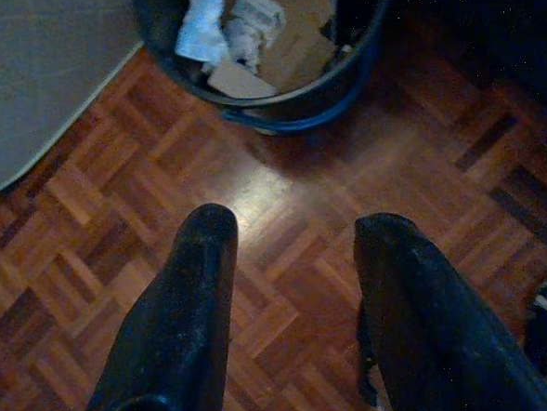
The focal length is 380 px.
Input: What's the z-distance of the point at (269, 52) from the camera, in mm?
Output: I'd say 544 mm.
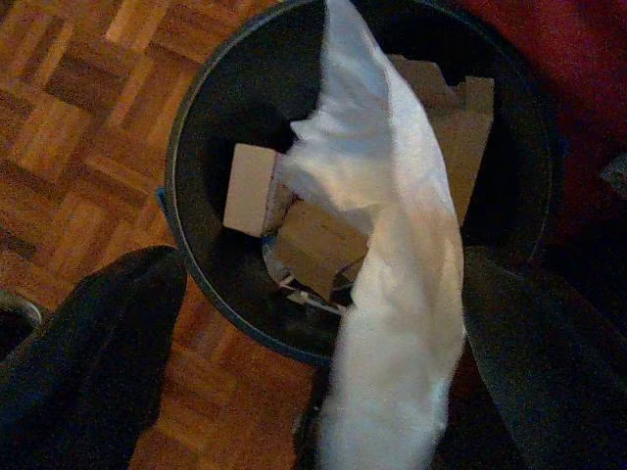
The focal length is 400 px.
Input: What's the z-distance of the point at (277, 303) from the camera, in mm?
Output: I'd say 371 mm.
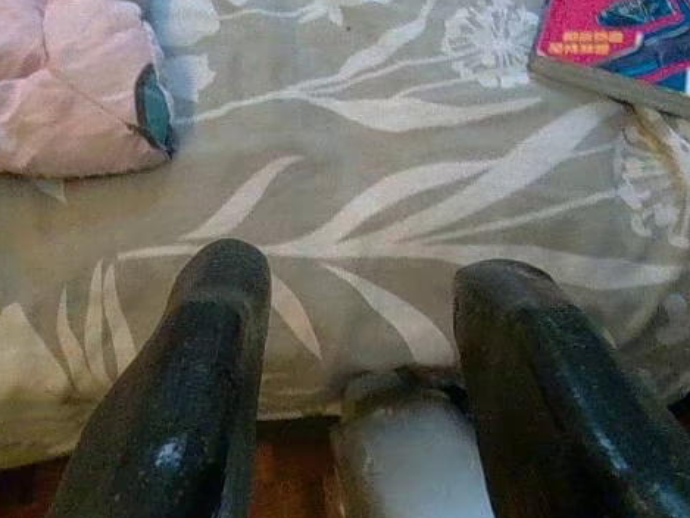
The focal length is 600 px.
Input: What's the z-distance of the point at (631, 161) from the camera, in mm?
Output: I'd say 279 mm.
